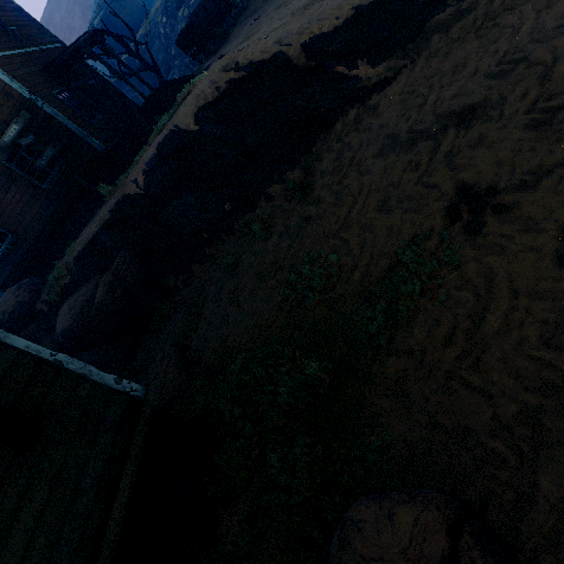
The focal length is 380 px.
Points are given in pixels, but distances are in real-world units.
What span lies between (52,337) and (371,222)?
1123 centimetres

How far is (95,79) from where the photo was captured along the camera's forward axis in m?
19.7

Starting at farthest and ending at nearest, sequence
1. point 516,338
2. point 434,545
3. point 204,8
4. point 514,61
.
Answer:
point 204,8, point 514,61, point 516,338, point 434,545

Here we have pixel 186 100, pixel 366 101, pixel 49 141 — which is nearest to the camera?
pixel 366 101

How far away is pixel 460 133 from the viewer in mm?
4807

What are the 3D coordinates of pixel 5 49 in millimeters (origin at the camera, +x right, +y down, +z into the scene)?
(-9704, -8209, 14987)

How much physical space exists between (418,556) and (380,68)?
7.83 meters

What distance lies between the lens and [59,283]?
11952 mm

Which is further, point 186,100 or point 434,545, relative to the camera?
point 186,100

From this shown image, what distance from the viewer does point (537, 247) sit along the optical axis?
308 cm

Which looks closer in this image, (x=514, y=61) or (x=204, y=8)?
(x=514, y=61)

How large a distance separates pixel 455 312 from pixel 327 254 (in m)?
2.56

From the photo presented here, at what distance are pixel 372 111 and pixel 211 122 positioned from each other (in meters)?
4.03

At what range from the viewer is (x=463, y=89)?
5.34 m

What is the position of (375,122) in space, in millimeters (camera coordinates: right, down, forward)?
(1722, -2866, 6919)

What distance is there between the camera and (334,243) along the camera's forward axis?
5.65 meters

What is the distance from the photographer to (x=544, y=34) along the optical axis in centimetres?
462

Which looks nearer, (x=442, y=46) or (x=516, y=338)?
(x=516, y=338)

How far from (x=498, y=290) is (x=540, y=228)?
661mm

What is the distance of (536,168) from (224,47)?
53.4ft

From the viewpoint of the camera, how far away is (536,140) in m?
3.78

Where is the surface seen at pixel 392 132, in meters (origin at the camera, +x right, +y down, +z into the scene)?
(1.84, -2.43, 6.21)

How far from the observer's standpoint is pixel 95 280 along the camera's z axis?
11278 millimetres
